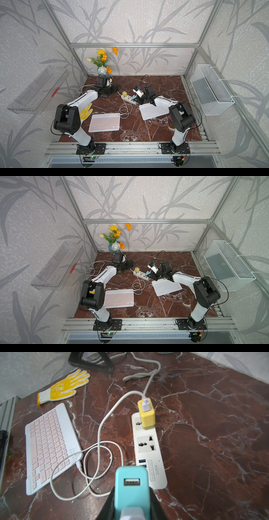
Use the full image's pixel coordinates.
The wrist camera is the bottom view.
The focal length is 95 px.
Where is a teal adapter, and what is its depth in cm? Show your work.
Location: (131, 482)
Opposite edges: (114, 492), (149, 492)
Size in the image = 149 − 114 = 35 px
Physical size ≈ 2.5 cm
Depth = focal length × physical size ÷ size in the image = 95 × 2.5 ÷ 35 = 6.8 cm
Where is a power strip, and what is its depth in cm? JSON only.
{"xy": [146, 444], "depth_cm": 19.1}
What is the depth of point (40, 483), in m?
0.23
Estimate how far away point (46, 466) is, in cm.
24.4
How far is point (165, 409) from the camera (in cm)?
25.7
